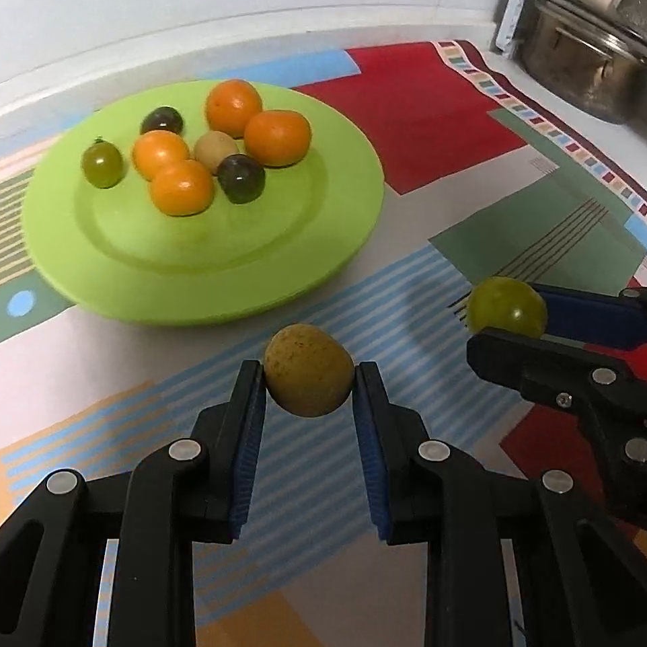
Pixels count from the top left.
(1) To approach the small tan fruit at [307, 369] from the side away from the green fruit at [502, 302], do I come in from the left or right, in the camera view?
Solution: left
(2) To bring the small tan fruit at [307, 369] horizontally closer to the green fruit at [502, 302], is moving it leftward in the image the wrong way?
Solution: yes
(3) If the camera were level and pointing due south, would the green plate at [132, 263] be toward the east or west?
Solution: east
